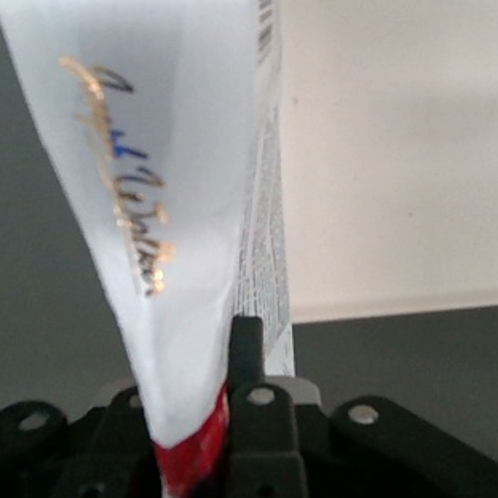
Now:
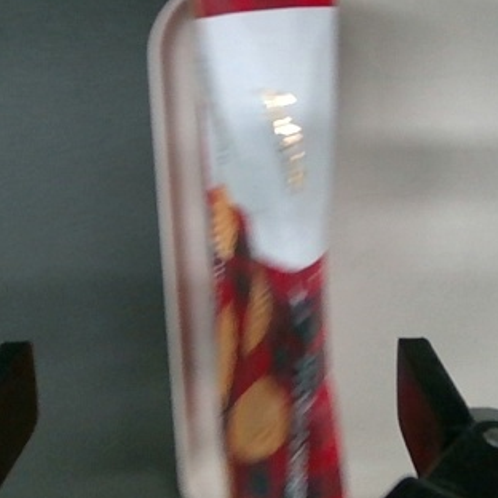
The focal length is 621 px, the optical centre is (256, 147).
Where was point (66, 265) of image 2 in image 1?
hidden
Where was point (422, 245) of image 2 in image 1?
[391, 90]
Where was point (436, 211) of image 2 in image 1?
[403, 62]
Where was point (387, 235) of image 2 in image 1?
[362, 83]
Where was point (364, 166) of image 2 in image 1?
[342, 26]
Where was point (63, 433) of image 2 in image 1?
hidden
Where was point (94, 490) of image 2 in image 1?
hidden
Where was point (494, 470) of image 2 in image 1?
on the gripper
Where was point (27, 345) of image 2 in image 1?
on the gripper
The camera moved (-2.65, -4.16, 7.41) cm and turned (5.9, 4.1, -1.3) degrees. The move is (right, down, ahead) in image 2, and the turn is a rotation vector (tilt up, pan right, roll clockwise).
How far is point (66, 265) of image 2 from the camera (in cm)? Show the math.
Match in image 1: hidden, so can't triangulate
Depth ≈ 28.7 cm
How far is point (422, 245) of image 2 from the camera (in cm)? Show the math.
Match in image 1: (391, 90)
Lens distortion: small
With the camera's turn undone = (391, 90) rotated by (-5.9, -4.1, 1.3) degrees = (345, 157)
Disparity in y = 157 − 245 = -88 px
Pixels from centre = 157 − 147 = 10 px
Depth = (focal length × move down − pixels from centre × move ahead) ÷ disparity = (621 × (-4.16) − 10 × 7.41) ÷ (-88) = (-2583.36 − 74.1) ÷ (-88) = -2657.46 ÷ (-88) = 30.2 cm
